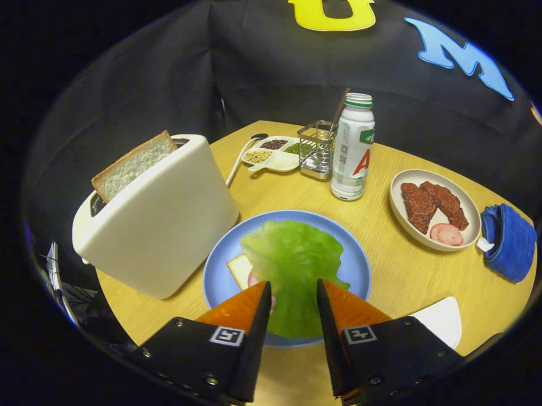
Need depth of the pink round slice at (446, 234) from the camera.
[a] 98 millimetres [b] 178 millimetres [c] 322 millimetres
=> b
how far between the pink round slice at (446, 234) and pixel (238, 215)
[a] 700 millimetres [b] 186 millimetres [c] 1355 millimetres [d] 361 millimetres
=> d
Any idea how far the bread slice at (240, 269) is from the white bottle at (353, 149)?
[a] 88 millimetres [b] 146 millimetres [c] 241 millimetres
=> c
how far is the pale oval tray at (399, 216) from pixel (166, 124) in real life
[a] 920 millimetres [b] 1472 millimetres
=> a
